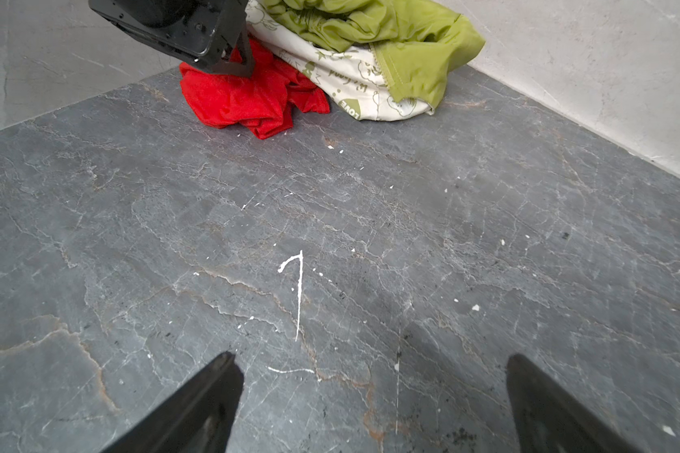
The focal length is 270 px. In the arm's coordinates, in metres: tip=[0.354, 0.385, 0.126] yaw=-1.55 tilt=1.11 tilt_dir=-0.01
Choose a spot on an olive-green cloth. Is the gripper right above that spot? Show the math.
Olive-green cloth: at (339, 12)
Spot straight below the gripper: (360, 395)
Gap right in the picture ≈ -0.027 m
Gap up in the picture ≈ 0.278 m
Picture right, in the arm's axes = (cos(yaw), sin(yaw)) = (cos(-1.55), sin(-1.55)) = (0.021, -1.000)
Picture up, in the arm's axes = (-sin(yaw), cos(yaw)) = (1.000, 0.021)
Move = gap right * picture right + gap up * picture up = -0.027 * (0.021, -1.000) + 0.278 * (1.000, 0.021) = (0.277, 0.033) m
Target = tip + move = (0.354, 0.385) + (0.277, 0.033) = (0.631, 0.418) m
Length of the move = sqrt(0.277^2 + 0.033^2) = 0.279 m
Lined up (within 0.02 m)? 0.279 >= 0.02, so no
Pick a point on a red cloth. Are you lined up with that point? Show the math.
Red cloth: at (253, 102)
Spot straight below the gripper: (360, 395)
Gap right in the picture ≈ -0.117 m
Gap up in the picture ≈ 0.240 m
Picture right, in the arm's axes = (cos(yaw), sin(yaw)) = (cos(-1.55), sin(-1.55)) = (0.021, -1.000)
Picture up, in the arm's axes = (-sin(yaw), cos(yaw)) = (1.000, 0.021)
Move = gap right * picture right + gap up * picture up = -0.117 * (0.021, -1.000) + 0.240 * (1.000, 0.021) = (0.238, 0.122) m
Target = tip + move = (0.354, 0.385) + (0.238, 0.122) = (0.592, 0.507) m
Length of the move = sqrt(0.238^2 + 0.122^2) = 0.267 m
Lined up (within 0.02 m)? 0.267 >= 0.02, so no
